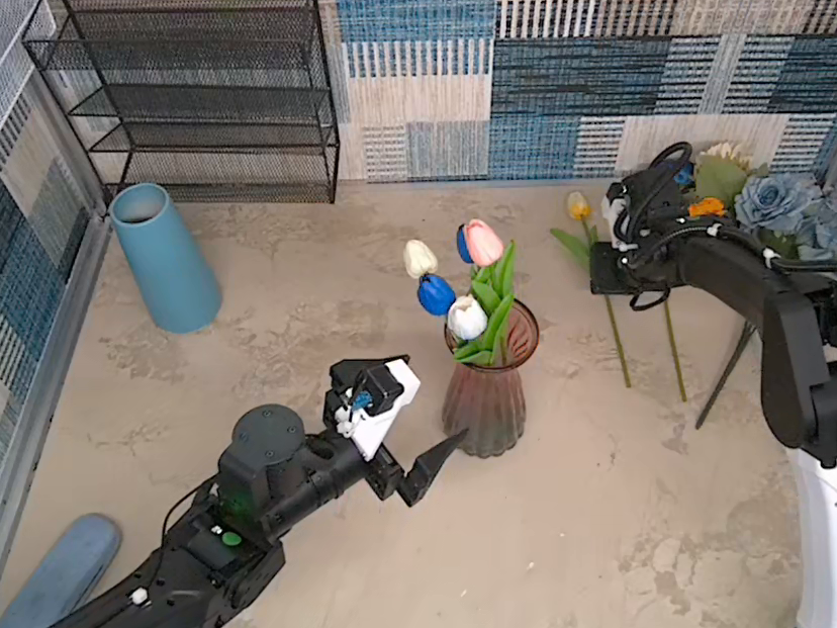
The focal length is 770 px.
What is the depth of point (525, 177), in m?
1.28
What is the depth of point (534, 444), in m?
0.95
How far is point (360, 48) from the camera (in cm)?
108.9
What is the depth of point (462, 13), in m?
1.05
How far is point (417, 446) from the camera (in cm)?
70.2
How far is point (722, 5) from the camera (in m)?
1.05
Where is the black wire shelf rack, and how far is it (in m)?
(219, 87), 1.132 m
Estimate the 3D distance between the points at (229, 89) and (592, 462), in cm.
73.6
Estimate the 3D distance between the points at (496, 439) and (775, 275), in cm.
38.1
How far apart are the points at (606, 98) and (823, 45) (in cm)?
31.3
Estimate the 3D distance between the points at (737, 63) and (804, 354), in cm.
65.0
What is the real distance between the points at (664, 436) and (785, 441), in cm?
33.1
